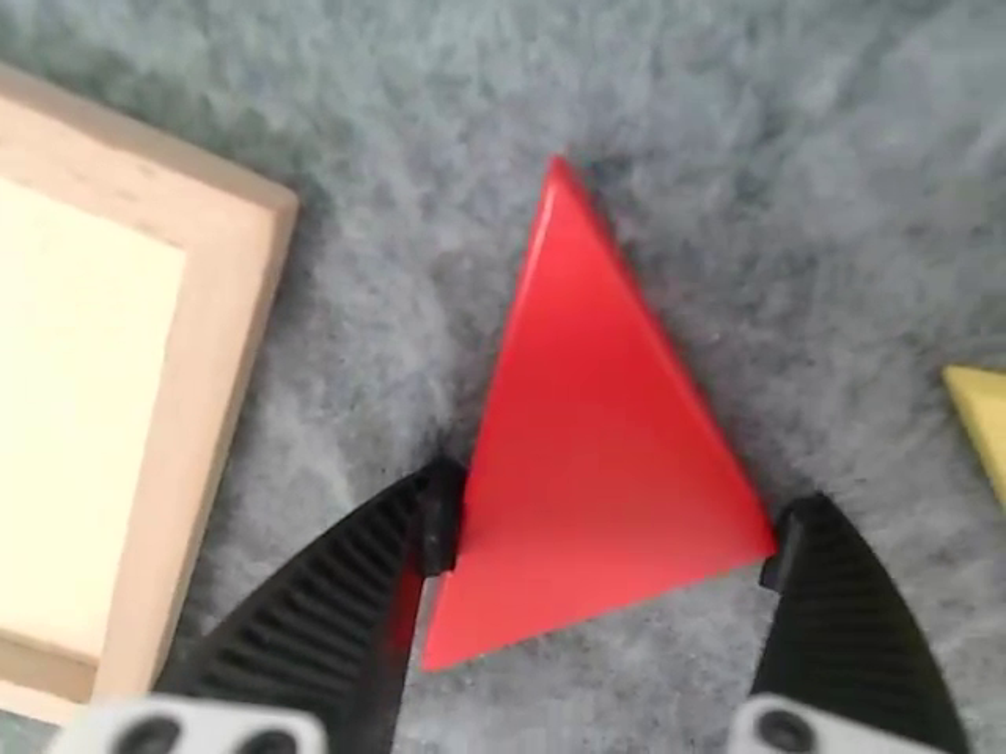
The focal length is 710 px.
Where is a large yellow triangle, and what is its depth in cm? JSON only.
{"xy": [976, 388], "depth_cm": 9.9}
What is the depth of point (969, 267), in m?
0.092
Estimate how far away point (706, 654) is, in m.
0.136
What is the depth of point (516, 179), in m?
0.089
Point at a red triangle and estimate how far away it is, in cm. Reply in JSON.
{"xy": [609, 495], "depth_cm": 11.0}
